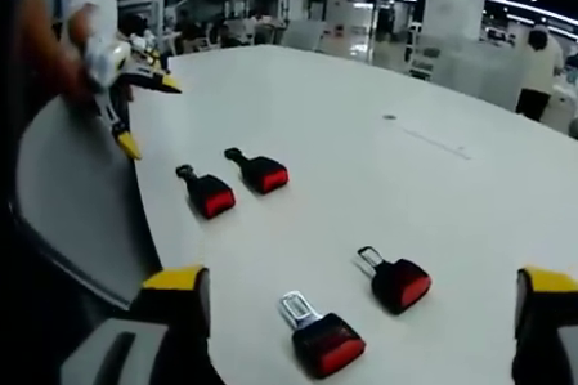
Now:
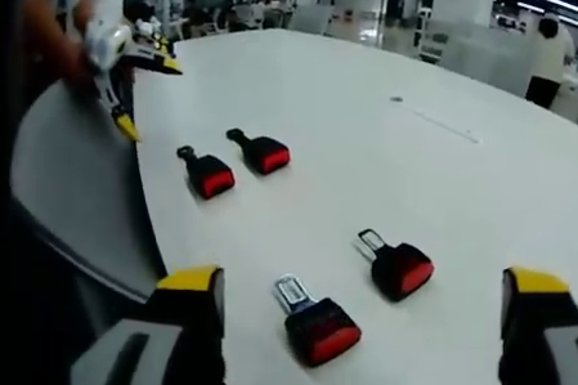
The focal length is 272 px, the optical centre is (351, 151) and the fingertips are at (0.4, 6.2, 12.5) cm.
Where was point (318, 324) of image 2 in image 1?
[324, 338]
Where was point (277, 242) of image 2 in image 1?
[279, 261]
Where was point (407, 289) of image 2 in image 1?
[407, 301]
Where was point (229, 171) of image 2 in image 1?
[230, 191]
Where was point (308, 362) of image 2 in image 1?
[315, 374]
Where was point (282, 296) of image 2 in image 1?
[287, 313]
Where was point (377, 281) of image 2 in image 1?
[378, 295]
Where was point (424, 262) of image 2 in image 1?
[422, 276]
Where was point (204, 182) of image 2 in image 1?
[205, 202]
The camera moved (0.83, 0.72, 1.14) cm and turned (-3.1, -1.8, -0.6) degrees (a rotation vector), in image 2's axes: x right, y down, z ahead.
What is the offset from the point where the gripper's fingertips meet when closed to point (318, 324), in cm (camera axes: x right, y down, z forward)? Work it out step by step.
Same point in image 1: (324, 338)
Lens distortion: large, but it mostly cancels out here
Corrected for the turn = (324, 338) rotated by (3.1, 1.8, 0.6) degrees = (332, 316)
Shift in x = 332 - 318 = 14 px
Pixels from centre = 332 - 351 = -19 px
Depth = (focal length * move right - pixels from centre * move ahead) / shift = (272 * 0.83 - (-19) * 1.14) / 14 = (225.76 - (-21.66)) / 14 = 247.42 / 14 = 17.7 cm
Right of the camera: about -2.5 cm
Down from the camera: about 13.2 cm
Offset = (right, down, depth) - fingertips = (-2.5, 13.2, 17.7) - (0.4, 6.2, 12.5) = (-2.9, 7.0, 5.2) cm
Between the fingers? no
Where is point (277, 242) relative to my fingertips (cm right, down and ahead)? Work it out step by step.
Same point in image 1: (279, 261)
Lens distortion: small
Corrected for the turn = (279, 261) rotated by (3.1, 1.8, 0.6) degrees = (288, 243)
Shift in x = 288 - 277 = 11 px
Pixels from centre = 288 - 351 = -63 px
Depth = (focal length * move right - pixels from centre * move ahead) / shift = (272 * 0.83 - (-63) * 1.14) / 11 = (225.76 - (-71.82)) / 11 = 297.58 / 11 = 27.1 cm
Right of the camera: about -7.8 cm
Down from the camera: about 9.7 cm
Offset = (right, down, depth) - fingertips = (-7.8, 9.7, 27.1) - (0.4, 6.2, 12.5) = (-8.2, 3.5, 14.6) cm
Between the fingers? no
